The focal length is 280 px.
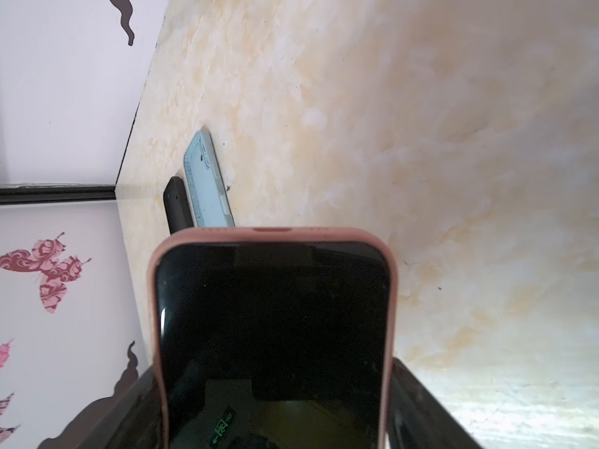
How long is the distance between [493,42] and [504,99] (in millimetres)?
26

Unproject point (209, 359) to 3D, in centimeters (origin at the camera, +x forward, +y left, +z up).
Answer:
(8.1, 2.7, -3.8)

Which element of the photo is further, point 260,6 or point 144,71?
point 144,71

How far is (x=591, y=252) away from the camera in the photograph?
0.121m

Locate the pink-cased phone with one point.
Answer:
(272, 345)

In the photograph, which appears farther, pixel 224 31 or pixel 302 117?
pixel 224 31

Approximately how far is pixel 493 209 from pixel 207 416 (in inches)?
5.82

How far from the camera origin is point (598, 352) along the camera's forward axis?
12.4 centimetres

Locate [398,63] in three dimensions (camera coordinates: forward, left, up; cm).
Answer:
(16.6, -5.7, 8.9)

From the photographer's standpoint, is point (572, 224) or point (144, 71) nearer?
point (572, 224)

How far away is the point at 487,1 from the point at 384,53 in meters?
0.051

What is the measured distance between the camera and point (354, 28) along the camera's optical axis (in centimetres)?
18.3

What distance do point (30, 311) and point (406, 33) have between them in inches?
33.51

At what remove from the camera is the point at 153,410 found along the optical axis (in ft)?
0.255

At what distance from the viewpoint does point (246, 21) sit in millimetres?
258

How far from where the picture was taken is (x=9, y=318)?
55.5 centimetres

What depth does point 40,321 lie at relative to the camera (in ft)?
1.927

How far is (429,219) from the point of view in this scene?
16.3 centimetres
